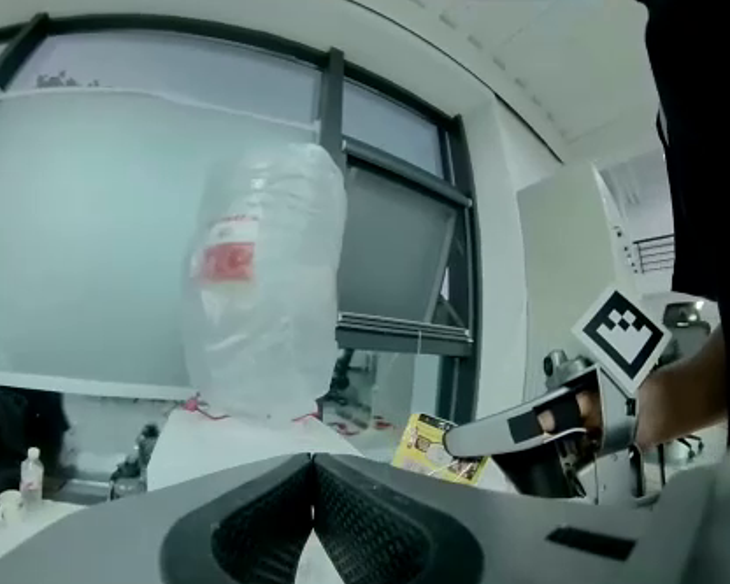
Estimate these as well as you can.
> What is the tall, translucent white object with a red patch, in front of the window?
A plastic bag
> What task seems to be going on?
Handling a yellow packet with a hand-held gripper
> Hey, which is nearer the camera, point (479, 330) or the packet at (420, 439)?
Of point (479, 330) and the packet at (420, 439), the one in front from the camera's view is the packet at (420, 439).
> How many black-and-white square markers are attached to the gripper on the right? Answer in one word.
One
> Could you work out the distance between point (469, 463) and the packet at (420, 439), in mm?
Point (469, 463) and the packet at (420, 439) are 46 millimeters apart.
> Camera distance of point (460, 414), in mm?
Point (460, 414) sits 1528 millimeters from the camera.
